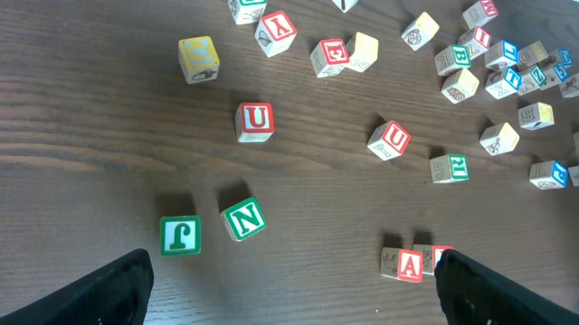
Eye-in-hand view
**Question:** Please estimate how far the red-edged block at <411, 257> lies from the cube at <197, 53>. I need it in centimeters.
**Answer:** Around 29.0 centimeters

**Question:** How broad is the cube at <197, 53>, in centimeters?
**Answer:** Around 3.5 centimeters

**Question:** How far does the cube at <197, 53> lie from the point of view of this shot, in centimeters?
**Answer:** Around 26.9 centimeters

